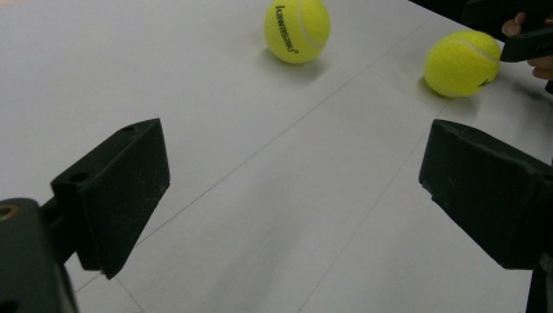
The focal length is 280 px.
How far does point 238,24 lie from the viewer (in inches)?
12.94

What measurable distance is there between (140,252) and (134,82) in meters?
0.148

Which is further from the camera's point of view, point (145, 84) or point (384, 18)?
point (384, 18)

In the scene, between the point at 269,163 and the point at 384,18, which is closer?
the point at 269,163

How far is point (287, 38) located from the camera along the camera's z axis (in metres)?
0.259

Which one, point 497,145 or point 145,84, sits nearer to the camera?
point 497,145

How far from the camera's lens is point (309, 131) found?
242 mm

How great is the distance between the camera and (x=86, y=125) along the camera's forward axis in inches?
7.94

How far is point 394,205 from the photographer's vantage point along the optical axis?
21.0cm

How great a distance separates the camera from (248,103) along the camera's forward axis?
0.815 ft

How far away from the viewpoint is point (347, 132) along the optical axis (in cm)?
24.9

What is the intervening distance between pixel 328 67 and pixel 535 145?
0.750 feet

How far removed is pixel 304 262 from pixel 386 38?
0.329 m

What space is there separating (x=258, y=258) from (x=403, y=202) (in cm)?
11.9

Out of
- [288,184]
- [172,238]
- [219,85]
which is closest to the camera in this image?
[172,238]

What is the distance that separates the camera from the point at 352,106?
273mm

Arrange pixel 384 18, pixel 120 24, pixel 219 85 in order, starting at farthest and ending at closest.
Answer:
pixel 384 18 → pixel 120 24 → pixel 219 85

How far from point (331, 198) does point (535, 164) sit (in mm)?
145

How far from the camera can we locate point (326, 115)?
0.258m

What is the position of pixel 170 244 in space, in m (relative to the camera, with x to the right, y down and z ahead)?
(-0.060, 0.051, 0.162)

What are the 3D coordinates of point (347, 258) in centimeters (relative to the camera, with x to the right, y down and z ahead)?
(4.6, 6.5, 17.7)

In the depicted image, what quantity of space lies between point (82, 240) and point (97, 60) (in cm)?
23.9

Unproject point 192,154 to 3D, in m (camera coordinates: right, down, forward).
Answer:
(-0.060, -0.001, 0.204)
